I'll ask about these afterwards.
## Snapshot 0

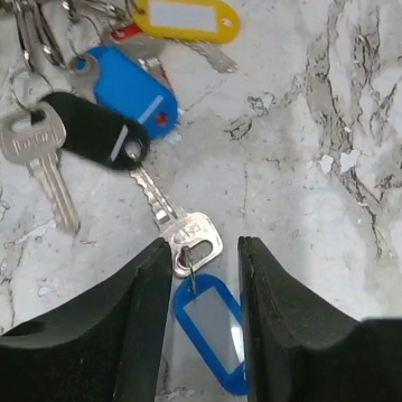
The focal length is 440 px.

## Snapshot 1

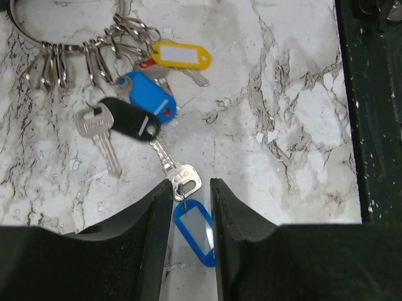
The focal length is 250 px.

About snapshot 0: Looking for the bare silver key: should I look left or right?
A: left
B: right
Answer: A
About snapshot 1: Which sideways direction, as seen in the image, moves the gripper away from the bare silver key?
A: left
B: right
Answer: B
